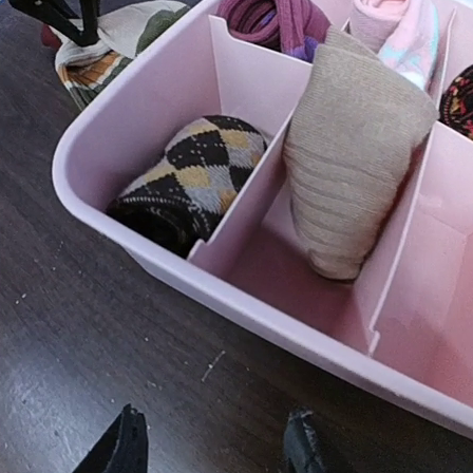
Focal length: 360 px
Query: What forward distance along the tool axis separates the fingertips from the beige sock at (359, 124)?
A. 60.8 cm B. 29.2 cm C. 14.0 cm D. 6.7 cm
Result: D
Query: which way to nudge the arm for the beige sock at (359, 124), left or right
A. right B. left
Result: A
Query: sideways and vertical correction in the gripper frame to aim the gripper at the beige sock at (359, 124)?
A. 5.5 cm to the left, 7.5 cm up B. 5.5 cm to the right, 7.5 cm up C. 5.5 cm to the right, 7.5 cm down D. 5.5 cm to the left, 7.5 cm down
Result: B
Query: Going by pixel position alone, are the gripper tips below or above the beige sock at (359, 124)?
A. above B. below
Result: B
